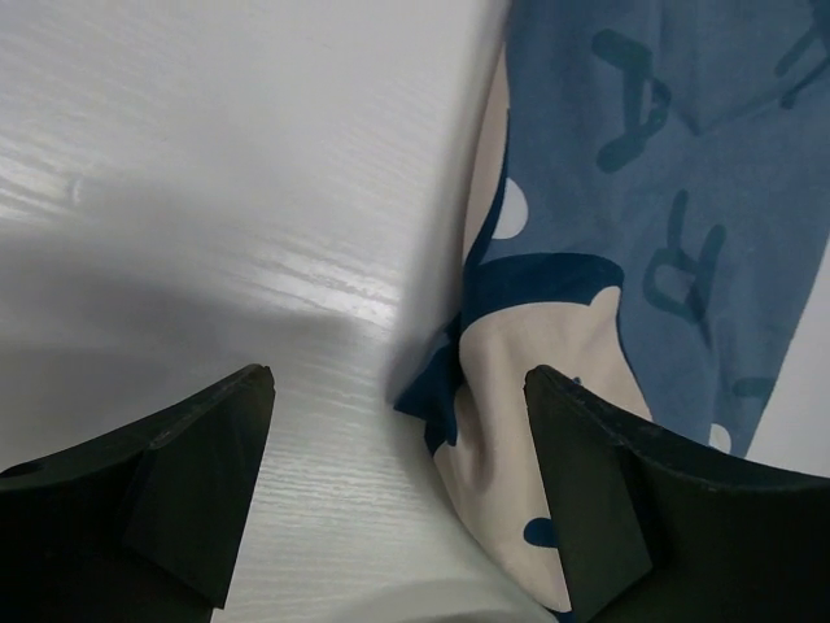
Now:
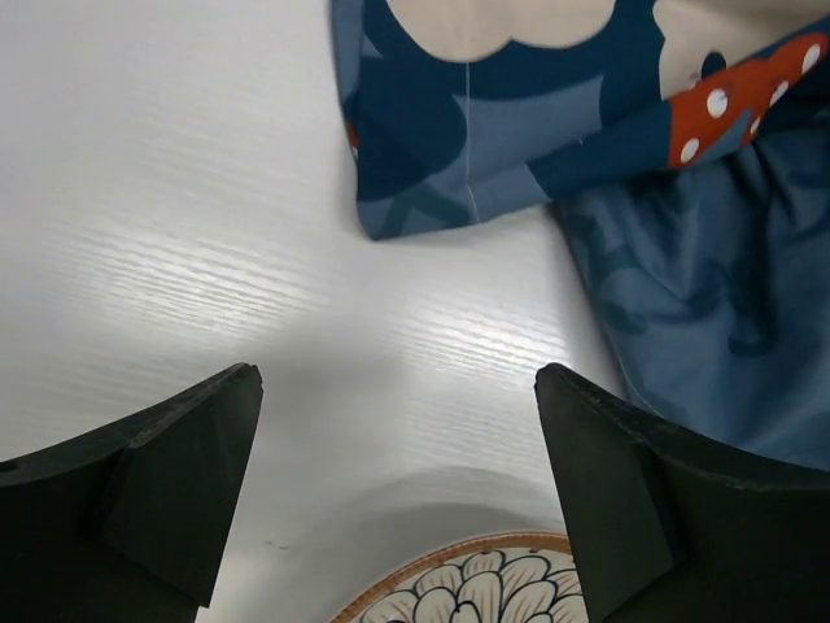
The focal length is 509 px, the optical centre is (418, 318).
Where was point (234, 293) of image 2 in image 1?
hidden
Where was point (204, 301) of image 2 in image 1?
hidden
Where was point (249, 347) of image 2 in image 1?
hidden
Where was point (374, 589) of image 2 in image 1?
out of view
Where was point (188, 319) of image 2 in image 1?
hidden
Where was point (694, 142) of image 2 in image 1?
moved
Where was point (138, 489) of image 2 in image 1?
on the gripper
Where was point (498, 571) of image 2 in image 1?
out of view
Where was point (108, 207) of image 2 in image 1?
out of view
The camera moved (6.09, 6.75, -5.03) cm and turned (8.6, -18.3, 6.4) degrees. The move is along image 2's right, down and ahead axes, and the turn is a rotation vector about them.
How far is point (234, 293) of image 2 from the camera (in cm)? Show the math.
Same point in image 1: hidden, so can't triangulate
Estimated depth ≈ 21.1 cm
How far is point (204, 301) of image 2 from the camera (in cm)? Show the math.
Same point in image 1: hidden, so can't triangulate
Estimated depth ≈ 20.8 cm
